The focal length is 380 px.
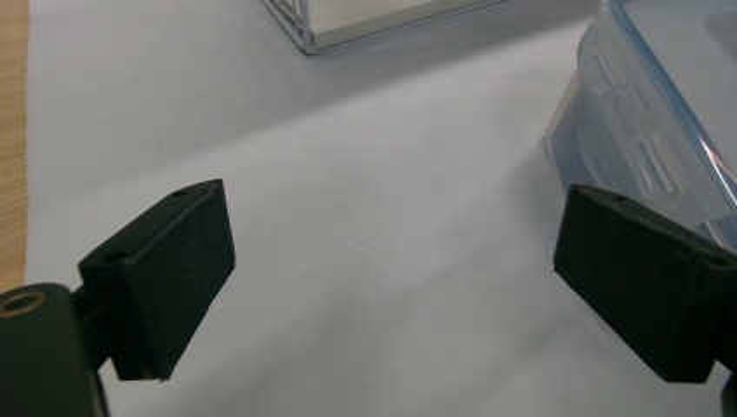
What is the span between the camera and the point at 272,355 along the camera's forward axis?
0.13m

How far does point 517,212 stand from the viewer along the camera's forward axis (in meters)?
0.16

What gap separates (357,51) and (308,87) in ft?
0.14

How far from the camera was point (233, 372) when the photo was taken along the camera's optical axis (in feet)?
0.41

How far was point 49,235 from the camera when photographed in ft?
0.50

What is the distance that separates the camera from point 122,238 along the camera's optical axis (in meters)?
0.07

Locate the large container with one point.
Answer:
(661, 131)

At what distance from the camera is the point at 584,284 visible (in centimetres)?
9.1

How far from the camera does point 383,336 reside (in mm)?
133

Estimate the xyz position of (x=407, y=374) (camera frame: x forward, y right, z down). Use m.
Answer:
(0.126, 0.013, 0.056)

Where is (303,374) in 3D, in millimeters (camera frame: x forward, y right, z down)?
(126, -22, 55)

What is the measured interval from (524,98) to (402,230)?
112 millimetres

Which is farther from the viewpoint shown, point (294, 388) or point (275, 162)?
point (275, 162)

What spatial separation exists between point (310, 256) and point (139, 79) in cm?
15.2

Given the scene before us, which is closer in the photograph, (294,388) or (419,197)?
(294,388)

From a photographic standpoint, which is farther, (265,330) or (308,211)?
(308,211)

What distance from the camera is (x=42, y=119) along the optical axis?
0.628 feet

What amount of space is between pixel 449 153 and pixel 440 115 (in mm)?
27
